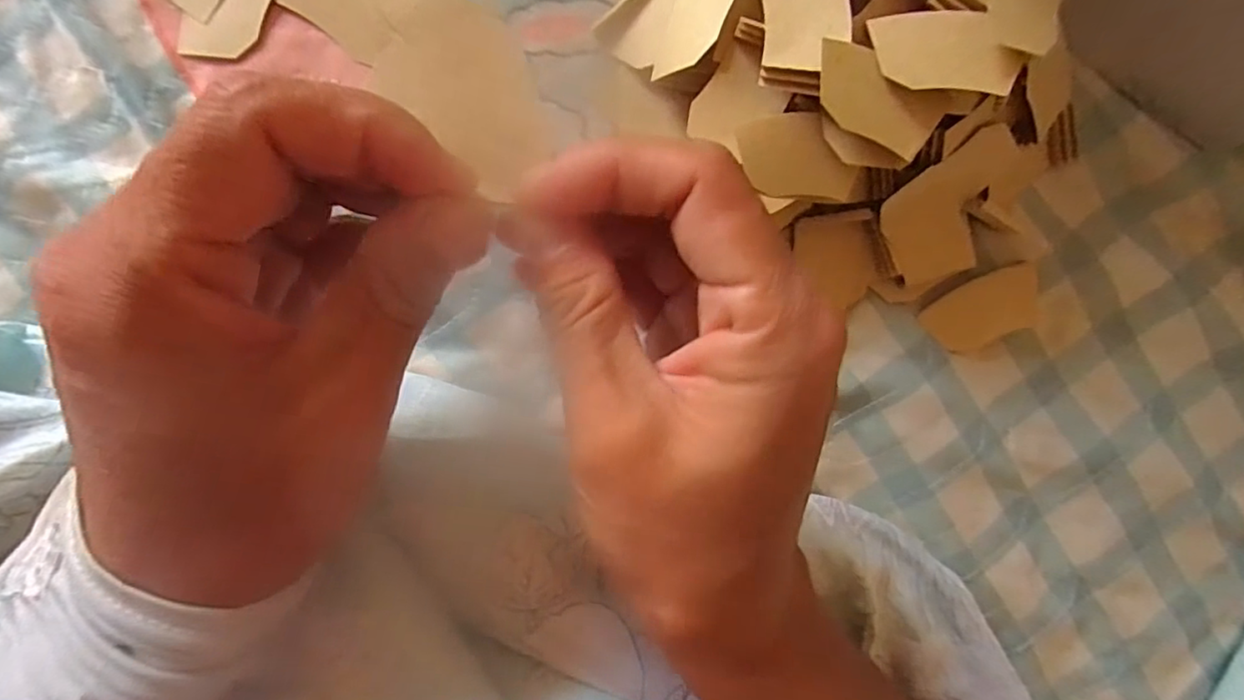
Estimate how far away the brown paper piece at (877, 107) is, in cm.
17.9
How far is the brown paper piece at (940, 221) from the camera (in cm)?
22.1
